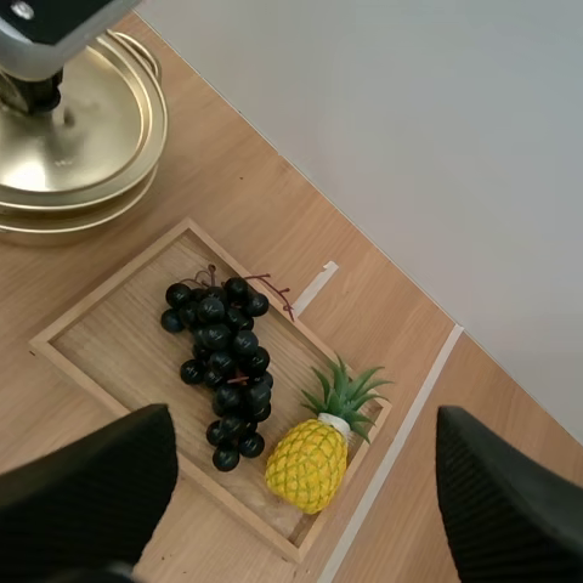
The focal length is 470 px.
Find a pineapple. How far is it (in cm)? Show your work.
Location: (305, 467)
Endpoints: (293, 503), (353, 379)
Size in the image = sqrt((353 - 293)**2 + (503 - 379)**2) = 138 px
Real size ~ 10.8 cm
Depth = focal length * real size / size in the image = 470 * 10.8 / 138 = 36.8 cm
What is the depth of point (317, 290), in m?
0.486
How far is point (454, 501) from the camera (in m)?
0.098
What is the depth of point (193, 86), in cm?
49.4
